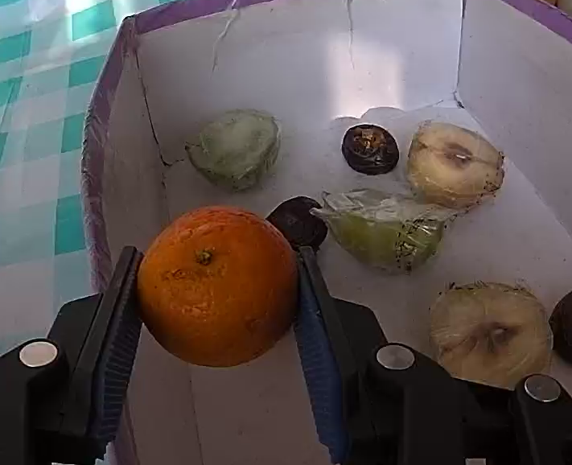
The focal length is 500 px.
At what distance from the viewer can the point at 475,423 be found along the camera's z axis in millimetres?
74

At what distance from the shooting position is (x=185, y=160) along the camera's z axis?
34.6 centimetres

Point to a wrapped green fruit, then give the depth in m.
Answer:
(386, 231), 0.231 m

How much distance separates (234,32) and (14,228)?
204mm

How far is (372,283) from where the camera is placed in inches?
10.59

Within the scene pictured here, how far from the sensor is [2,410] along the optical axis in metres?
0.063

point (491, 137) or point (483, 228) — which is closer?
point (483, 228)

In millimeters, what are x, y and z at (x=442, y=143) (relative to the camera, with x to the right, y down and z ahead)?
(97, -51, 290)

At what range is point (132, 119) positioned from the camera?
10.09 inches

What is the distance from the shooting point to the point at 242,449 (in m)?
0.211

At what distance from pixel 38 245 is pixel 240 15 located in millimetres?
203

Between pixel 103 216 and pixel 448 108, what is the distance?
0.291 meters

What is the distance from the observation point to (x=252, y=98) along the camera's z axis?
0.333m

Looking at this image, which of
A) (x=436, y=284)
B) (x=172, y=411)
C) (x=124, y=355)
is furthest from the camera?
(x=436, y=284)

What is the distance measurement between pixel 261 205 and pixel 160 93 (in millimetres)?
97

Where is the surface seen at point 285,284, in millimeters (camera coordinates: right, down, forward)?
(0, 11, 106)

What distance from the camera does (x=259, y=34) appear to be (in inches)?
11.98

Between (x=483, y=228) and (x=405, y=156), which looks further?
(x=405, y=156)
